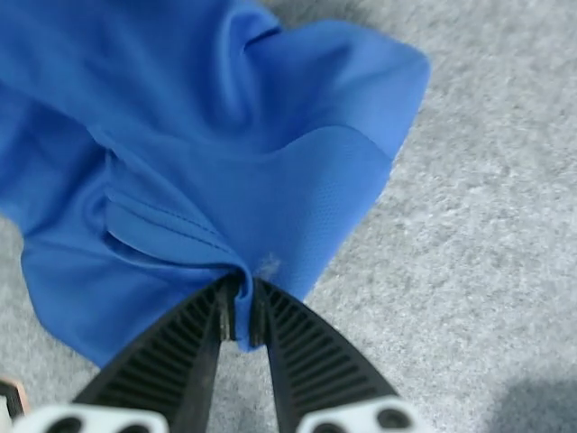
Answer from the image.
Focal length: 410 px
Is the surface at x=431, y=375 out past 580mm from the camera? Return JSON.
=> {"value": false}
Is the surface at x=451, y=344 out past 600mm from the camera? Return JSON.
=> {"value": false}
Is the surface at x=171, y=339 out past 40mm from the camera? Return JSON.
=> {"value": true}
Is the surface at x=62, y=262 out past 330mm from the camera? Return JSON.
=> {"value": false}
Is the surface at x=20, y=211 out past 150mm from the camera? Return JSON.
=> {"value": true}
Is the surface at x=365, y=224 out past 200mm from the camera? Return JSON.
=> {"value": true}
